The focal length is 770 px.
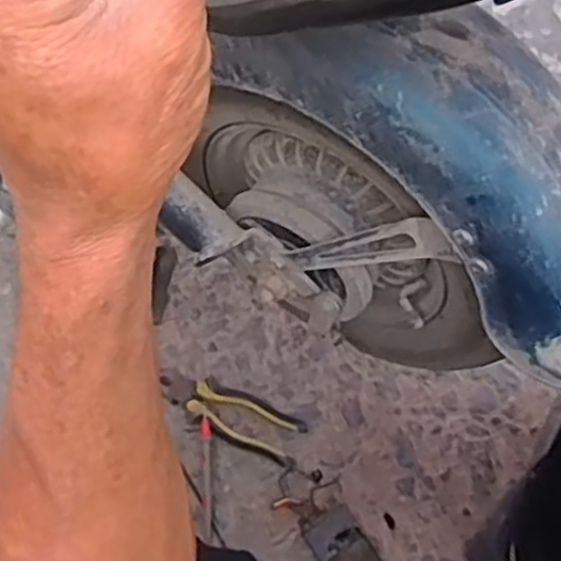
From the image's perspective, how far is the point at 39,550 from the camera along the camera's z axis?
0.913ft

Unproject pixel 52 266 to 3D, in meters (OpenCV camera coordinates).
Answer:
(-0.069, -0.004, 0.225)

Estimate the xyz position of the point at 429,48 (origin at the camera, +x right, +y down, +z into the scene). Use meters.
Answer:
(0.081, -0.128, 0.424)

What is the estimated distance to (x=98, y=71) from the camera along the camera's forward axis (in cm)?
18.7

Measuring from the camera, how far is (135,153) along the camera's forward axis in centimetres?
20.3

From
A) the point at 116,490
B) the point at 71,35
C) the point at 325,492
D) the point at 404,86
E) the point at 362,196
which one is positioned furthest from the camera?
the point at 325,492

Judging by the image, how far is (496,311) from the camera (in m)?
0.508

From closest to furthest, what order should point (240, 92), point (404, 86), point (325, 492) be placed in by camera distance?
point (404, 86), point (240, 92), point (325, 492)

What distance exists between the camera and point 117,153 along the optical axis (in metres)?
0.201

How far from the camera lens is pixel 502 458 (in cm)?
94.0

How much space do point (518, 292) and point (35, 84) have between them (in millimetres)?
366

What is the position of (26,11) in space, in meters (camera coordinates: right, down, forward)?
(-0.062, -0.066, 0.177)

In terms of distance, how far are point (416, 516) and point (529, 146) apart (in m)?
0.587

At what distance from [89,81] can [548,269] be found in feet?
1.140

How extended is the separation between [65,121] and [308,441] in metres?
0.763

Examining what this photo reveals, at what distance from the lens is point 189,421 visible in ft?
2.925

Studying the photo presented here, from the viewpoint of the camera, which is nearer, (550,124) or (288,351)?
(550,124)

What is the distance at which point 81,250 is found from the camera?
222 mm

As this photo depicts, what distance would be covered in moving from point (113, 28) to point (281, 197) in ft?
1.213

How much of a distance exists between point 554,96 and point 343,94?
4.72 inches

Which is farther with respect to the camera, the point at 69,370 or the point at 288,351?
the point at 288,351

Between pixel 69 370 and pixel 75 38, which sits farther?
pixel 69 370

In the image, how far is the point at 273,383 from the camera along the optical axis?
0.921 meters
